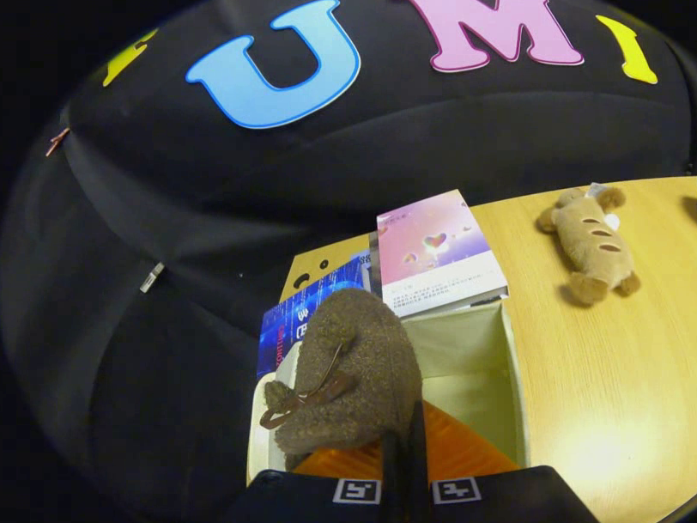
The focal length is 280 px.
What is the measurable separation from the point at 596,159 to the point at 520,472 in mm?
760

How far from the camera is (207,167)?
597mm

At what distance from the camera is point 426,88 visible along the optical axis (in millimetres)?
425

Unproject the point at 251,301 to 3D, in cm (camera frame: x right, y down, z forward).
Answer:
(-34.8, 14.8, 94.6)

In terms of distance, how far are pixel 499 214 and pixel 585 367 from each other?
15.40 inches

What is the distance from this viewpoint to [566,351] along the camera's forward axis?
267 millimetres

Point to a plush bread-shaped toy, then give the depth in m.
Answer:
[590, 241], 0.287 m

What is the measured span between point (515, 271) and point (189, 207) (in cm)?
81.3

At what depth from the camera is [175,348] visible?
0.708 meters

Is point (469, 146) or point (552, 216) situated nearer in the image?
point (552, 216)

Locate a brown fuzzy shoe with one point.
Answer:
(349,371)

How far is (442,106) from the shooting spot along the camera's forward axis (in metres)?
0.447

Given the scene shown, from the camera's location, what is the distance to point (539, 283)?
36.2cm

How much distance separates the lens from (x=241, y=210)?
0.719 metres

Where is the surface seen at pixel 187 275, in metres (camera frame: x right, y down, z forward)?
(-0.530, 0.033, 0.812)

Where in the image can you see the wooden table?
[641, 385]

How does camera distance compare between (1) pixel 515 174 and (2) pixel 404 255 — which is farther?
(1) pixel 515 174

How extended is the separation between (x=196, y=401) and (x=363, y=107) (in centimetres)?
96.0

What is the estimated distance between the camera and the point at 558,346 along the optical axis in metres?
0.279

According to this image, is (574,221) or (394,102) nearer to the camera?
(574,221)

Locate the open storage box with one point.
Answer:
(512, 374)
